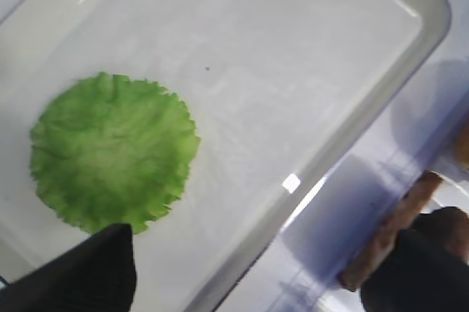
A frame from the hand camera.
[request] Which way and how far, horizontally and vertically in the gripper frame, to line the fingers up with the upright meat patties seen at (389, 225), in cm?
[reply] 7.0 to the right, then 5.0 down
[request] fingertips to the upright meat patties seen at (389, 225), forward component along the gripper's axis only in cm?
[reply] 9.8
